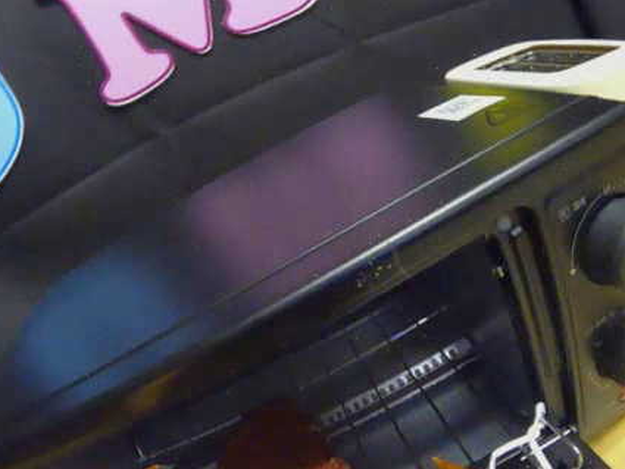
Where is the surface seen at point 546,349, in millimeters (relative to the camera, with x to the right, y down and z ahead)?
(93, 49, 169)

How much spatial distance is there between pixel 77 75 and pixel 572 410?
71.1cm

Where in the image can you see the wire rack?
(362, 405)

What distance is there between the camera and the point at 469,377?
0.821ft

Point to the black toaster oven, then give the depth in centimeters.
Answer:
[362,213], 15.7 centimeters

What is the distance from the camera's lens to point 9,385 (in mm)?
182

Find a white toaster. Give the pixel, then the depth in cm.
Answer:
(583, 74), 29.0 cm

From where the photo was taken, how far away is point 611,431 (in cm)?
21.1

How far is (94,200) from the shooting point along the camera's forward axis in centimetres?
64.3

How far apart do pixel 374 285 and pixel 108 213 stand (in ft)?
1.993

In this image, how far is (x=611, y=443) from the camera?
0.204 metres

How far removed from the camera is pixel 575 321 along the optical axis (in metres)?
0.161

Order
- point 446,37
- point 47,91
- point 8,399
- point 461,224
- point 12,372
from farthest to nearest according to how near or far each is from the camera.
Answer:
point 446,37 > point 47,91 > point 12,372 > point 8,399 > point 461,224

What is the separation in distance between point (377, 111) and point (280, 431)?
0.720ft

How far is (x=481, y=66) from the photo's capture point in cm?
43.3

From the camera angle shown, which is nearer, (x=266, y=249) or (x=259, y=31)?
(x=266, y=249)

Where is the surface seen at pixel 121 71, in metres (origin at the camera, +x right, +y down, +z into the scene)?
(-0.267, -0.274, 0.617)

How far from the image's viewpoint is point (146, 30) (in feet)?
2.019

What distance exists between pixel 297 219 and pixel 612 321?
0.450 ft

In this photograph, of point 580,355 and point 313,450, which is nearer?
point 580,355
